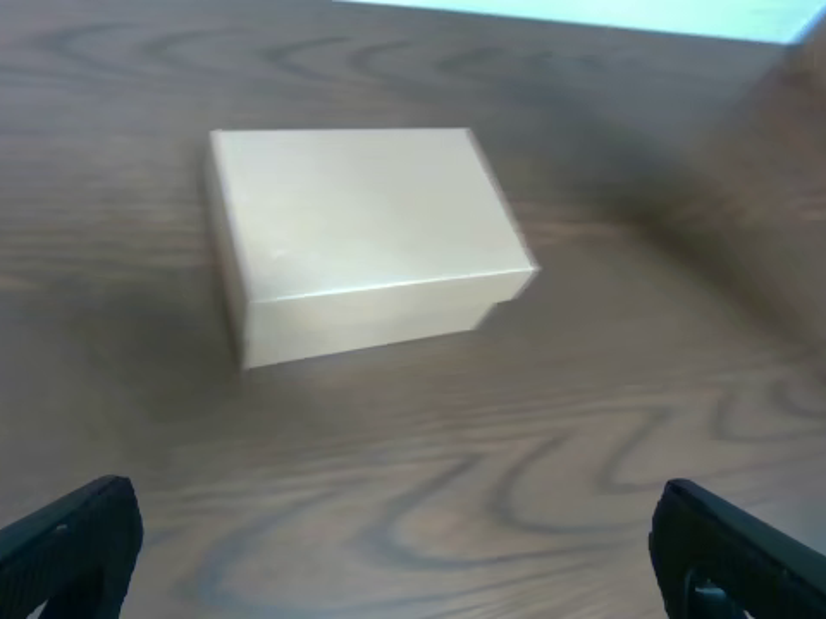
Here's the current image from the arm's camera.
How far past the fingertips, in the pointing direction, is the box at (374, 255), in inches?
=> 10.2 inches
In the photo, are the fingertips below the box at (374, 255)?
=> Yes
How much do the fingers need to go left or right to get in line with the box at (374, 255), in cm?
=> Left by 1.1 centimeters
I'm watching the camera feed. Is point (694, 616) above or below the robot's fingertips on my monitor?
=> Below
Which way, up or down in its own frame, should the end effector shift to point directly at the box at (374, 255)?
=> Down
